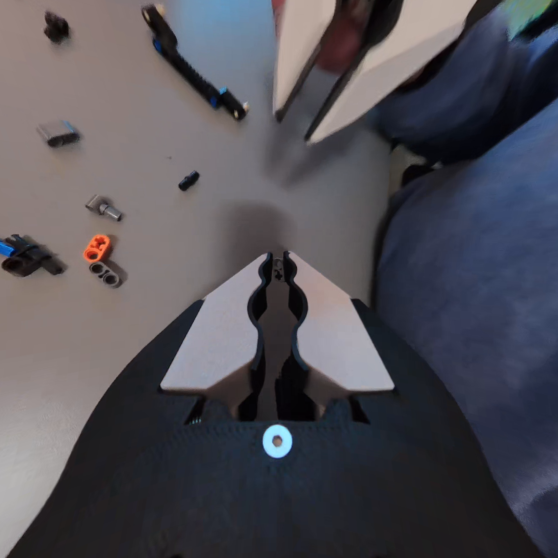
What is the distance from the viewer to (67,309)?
0.12m

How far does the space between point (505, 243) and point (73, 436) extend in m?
0.25

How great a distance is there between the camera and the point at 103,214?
0.13m

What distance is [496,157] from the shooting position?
0.560 feet

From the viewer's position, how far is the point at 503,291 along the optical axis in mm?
135

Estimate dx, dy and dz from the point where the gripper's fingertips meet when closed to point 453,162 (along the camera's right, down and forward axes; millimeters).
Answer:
(207, -122, 125)

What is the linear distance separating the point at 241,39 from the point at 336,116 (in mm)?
205

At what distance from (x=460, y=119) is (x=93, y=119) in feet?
1.00

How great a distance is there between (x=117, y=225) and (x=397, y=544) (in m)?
0.16

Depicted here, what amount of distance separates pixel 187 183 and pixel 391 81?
0.12 metres

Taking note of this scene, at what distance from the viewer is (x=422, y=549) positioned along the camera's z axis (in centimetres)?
3.7

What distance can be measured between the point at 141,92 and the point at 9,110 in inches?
2.74

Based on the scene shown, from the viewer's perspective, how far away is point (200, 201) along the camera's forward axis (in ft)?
0.52

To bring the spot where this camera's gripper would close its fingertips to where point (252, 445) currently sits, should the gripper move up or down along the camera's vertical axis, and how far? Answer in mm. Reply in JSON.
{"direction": "down", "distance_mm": 50}

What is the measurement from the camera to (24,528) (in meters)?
0.10

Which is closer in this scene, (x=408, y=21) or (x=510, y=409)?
(x=408, y=21)

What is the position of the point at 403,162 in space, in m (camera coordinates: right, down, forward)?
(0.161, -0.151, 0.303)

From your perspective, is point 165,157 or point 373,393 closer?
point 373,393

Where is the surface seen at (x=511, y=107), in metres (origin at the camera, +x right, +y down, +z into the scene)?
(0.218, -0.161, 0.220)

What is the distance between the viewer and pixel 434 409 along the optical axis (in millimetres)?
58

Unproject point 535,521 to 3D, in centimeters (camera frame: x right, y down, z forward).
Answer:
(12.5, 11.8, 11.4)

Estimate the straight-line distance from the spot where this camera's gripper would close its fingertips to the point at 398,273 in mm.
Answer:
101

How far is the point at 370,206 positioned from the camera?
0.795 ft

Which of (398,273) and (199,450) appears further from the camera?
(398,273)

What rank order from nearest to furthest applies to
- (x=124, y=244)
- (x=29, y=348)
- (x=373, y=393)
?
(x=373, y=393)
(x=29, y=348)
(x=124, y=244)

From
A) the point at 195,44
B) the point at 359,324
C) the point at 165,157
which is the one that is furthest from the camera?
the point at 195,44

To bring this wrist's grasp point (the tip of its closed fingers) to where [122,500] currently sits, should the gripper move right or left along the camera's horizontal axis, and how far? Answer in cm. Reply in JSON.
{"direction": "left", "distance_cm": 2.8}
